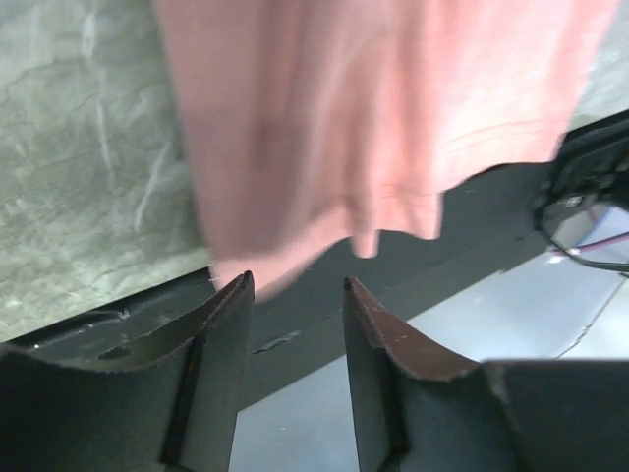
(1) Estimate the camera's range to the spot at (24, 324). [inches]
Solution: 5.7
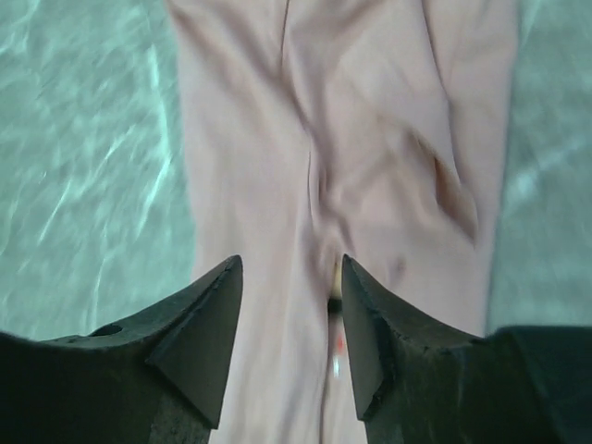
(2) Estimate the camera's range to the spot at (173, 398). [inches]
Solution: 2.9
